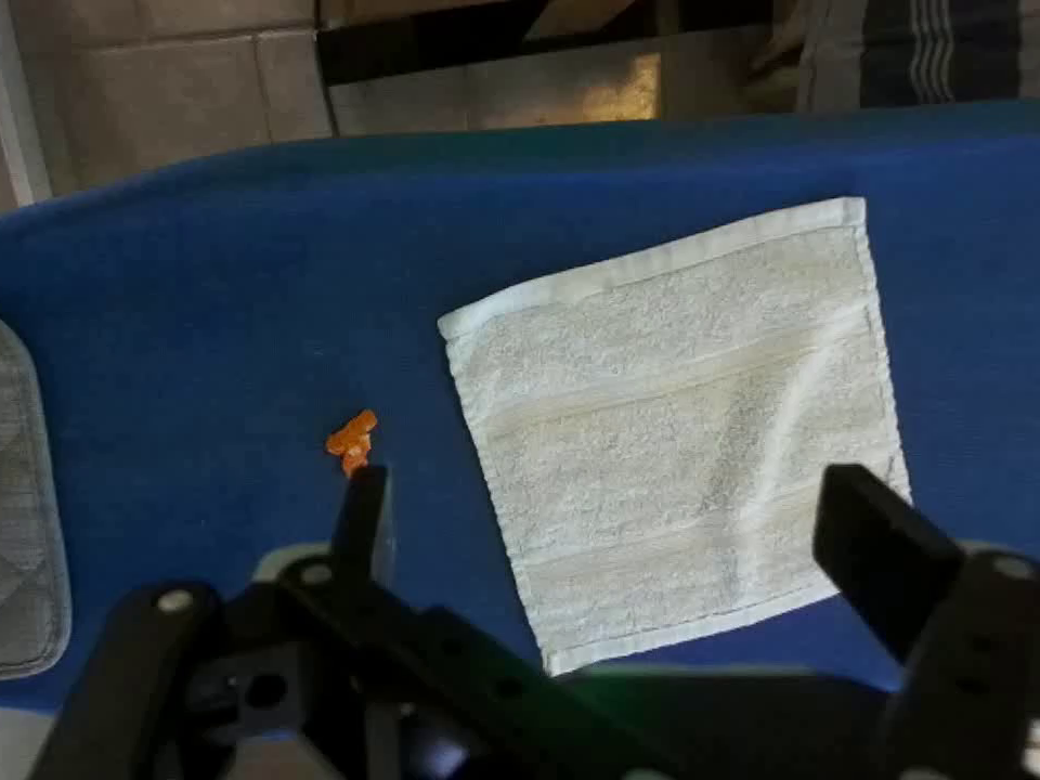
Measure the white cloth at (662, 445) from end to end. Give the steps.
True size ≈ 23.1 cm
Endpoints: (491, 495), (890, 381)
Size in the image = √((890 − 491)² + (495 − 381)²) = 415 px
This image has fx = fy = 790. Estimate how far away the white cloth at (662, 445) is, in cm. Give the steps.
Depth = focal length × true size ÷ size in the image = 790 × 23.1 ÷ 415 = 44.0 cm
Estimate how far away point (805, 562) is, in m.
0.47
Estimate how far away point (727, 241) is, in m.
0.42
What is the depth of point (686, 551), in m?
0.46
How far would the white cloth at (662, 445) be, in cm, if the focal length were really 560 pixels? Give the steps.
Depth = focal length × true size ÷ size in the image = 560 × 23.1 ÷ 415 = 31.2 cm
